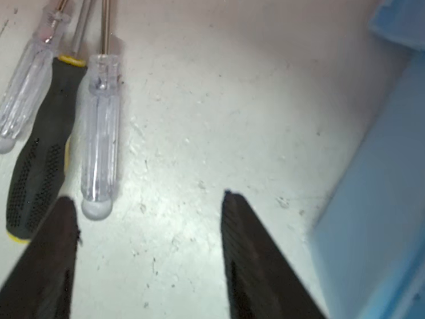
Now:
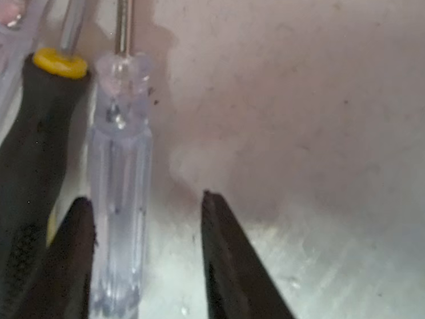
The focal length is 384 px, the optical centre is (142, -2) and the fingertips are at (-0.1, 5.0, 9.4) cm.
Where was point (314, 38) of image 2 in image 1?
[201, 42]
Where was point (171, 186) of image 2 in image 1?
[130, 128]
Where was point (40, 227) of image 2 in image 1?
[61, 147]
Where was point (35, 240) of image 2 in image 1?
[58, 153]
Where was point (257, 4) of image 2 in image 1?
[171, 27]
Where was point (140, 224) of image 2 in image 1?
[114, 151]
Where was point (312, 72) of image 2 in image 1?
[201, 61]
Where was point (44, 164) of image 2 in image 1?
[64, 112]
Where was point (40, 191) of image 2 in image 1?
[61, 127]
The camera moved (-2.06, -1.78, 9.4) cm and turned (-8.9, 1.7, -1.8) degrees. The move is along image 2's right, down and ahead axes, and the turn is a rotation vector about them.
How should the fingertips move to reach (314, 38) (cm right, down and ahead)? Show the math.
Same point in image 1: (201, 42)
Lens distortion: small
With the camera's turn undone = (201, 42) rotated by (8.9, -1.7, 1.8) degrees = (189, -16)
Disparity in x = 189 − 314 = -125 px
Pixels from centre = 189 − 142 = 47 px
Depth = (focal length × move right − pixels from centre × move ahead) ÷ disparity = (384 × (-2.06) − 47 × 9.4) ÷ (-125) = (-791.04 − 441.8) ÷ (-125) = -1232.84 ÷ (-125) = 9.9 cm
Right of the camera = (x − centre x) × depth ÷ focal length = (314 − 142) × 9.9 ÷ 384 = 4.4 cm
Down from the camera = (y − centre y) × depth ÷ focal length = (38 − (-2)) × 9.9 ÷ 384 = 1.0 cm
Offset = (right, down, depth) − fingertips = (4.4, 1.0, 9.9) − (-0.1, 5.0, 9.4) = (4.5, -4.0, 0.5) cm
Is that point where the fingertips would close? no
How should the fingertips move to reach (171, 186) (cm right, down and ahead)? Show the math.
Same point in image 1: (130, 128)
Lens distortion: small
With the camera's turn undone = (130, 128) rotated by (8.9, -1.7, 1.8) degrees = (116, 64)
Disparity in y = 64 − 186 = -122 px
Pixels from centre = 64 − (-2) = 66 px
Depth = (focal length × move down − pixels from centre × move ahead) ÷ disparity = (384 × (-1.78) − 66 × 9.4) ÷ (-122) = (-683.52 − 620.4) ÷ (-122) = -1303.92 ÷ (-122) = 10.7 cm
Right of the camera ≈ 0.8 cm
Down from the camera ≈ 4.9 cm
Offset = (right, down, depth) − fingertips = (0.8, 4.9, 10.7) − (-0.1, 5.0, 9.4) = (0.9, -0.1, 1.3) cm
Is that point where the fingertips would close? maybe
